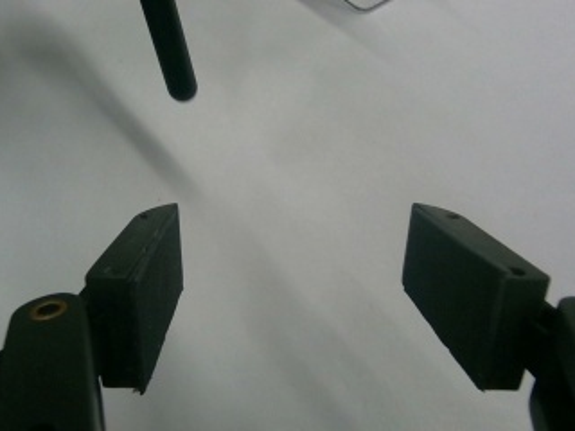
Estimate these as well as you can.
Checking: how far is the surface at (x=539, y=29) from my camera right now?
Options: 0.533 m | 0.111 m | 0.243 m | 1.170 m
0.243 m
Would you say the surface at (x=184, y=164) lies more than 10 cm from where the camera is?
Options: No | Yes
Yes
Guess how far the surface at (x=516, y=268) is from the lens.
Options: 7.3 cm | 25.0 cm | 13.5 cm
7.3 cm
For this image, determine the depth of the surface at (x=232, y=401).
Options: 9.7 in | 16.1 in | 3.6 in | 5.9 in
5.9 in
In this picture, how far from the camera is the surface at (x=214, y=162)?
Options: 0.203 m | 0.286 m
0.203 m
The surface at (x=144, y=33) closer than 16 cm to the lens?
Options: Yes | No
No
